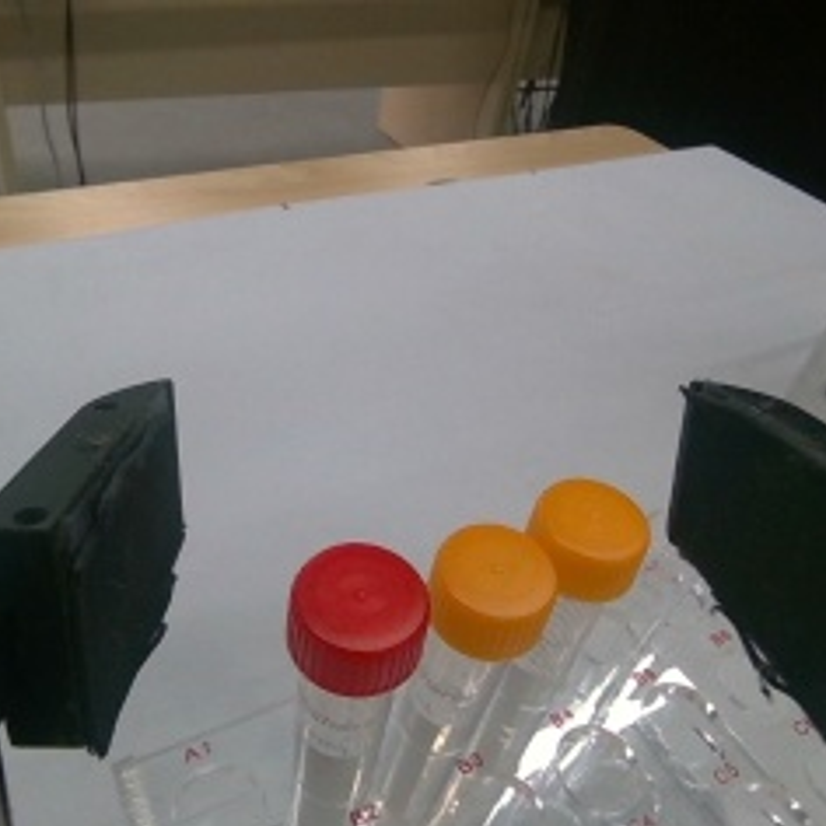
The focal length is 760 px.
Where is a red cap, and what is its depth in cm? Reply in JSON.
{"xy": [358, 600], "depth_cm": 11.2}
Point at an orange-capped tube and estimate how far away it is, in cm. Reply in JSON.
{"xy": [491, 586], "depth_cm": 12.3}
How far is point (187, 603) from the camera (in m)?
0.255
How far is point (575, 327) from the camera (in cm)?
40.9
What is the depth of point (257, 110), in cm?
246.5
